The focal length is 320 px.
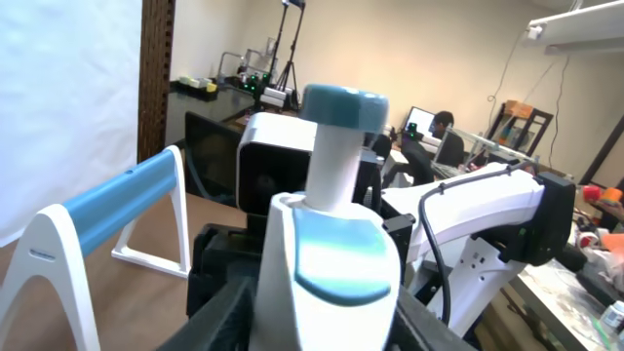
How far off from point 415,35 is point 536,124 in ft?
4.796

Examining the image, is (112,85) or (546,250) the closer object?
(546,250)

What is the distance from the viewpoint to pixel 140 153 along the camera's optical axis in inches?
40.57

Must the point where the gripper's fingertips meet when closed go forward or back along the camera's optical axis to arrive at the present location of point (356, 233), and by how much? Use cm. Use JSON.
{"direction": "back", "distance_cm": 1.9}

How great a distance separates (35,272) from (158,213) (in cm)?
53.6

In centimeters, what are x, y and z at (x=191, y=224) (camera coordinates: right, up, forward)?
(-31.2, -13.1, 86.6)

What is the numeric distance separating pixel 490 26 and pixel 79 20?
139.72 inches

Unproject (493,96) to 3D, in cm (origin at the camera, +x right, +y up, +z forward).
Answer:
(196.2, 84.4, 326.8)

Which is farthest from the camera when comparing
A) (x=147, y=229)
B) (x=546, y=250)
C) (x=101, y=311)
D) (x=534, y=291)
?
(x=534, y=291)

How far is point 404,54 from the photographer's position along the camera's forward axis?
320.3 cm

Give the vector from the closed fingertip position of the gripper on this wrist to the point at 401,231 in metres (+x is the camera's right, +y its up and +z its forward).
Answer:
(0.082, -0.011, 0.175)

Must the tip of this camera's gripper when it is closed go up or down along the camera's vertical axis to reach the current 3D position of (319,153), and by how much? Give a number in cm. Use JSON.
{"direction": "up", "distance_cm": 4.2}

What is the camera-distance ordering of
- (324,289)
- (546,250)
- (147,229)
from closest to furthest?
(324,289)
(546,250)
(147,229)

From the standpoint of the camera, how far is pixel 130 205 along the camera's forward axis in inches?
18.18

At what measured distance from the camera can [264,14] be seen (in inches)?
121.95

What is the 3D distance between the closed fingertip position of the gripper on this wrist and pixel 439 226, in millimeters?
256

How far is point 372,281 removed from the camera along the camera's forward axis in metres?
0.068

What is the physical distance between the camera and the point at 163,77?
1044mm

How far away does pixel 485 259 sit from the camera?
1.322ft

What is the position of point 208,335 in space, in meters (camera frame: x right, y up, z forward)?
(-0.020, -0.033, 0.066)

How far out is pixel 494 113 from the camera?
3.281 metres

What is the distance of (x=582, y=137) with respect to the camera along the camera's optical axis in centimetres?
327.9

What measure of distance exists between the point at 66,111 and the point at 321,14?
292.3cm

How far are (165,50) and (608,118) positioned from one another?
13.702ft

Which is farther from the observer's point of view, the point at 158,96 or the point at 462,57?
the point at 462,57

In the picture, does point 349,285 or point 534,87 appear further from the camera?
point 534,87

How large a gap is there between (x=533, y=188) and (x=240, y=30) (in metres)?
3.313
